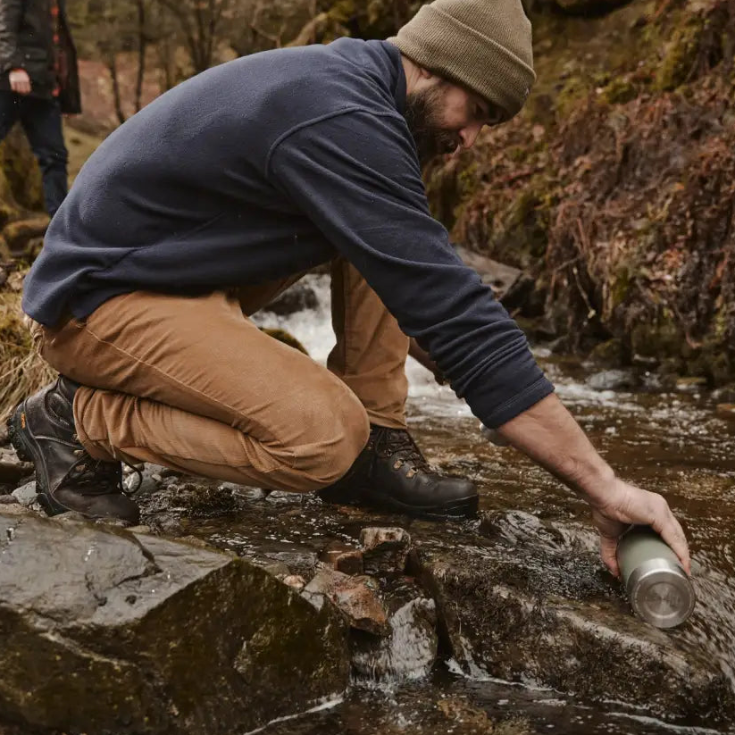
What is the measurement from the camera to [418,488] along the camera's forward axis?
342cm

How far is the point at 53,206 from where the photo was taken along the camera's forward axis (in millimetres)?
7610

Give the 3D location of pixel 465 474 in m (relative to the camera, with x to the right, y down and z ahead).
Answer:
(0.43, 0.47, 4.14)

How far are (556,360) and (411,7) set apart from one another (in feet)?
24.1

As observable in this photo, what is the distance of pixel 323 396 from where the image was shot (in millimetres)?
2947

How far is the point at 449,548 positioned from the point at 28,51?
5.85 meters

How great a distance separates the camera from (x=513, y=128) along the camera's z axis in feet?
33.7

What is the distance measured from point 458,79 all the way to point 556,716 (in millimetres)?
1825

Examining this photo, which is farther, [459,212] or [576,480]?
[459,212]

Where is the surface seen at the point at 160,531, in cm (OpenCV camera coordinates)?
(-69, 54, 310)

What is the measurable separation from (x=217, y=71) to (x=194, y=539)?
140cm

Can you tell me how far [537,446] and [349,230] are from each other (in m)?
0.78

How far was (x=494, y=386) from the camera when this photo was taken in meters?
2.53

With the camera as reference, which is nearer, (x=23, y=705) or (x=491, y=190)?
(x=23, y=705)

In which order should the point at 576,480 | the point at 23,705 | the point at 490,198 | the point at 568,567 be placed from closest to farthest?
the point at 23,705 < the point at 576,480 < the point at 568,567 < the point at 490,198

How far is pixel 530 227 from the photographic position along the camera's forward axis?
8.62 metres

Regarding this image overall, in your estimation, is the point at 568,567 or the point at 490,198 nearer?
the point at 568,567

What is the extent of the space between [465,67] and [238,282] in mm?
974

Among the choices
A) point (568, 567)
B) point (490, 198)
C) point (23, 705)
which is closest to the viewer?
point (23, 705)

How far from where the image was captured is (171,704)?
2206 millimetres

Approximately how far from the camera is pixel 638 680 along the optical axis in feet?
8.18

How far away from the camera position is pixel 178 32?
21.7 m

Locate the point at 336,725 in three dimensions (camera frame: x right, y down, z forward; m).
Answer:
(-0.08, 0.89, 2.36)
